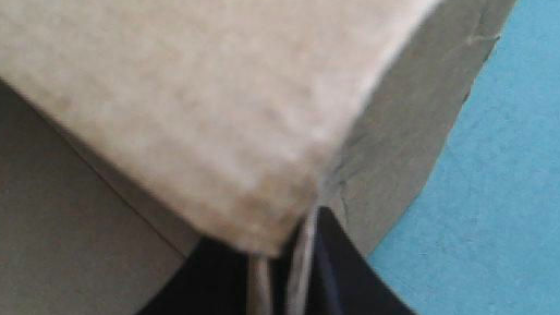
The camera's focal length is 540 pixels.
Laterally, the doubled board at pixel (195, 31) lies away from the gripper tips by 1.5 centimeters to the left.
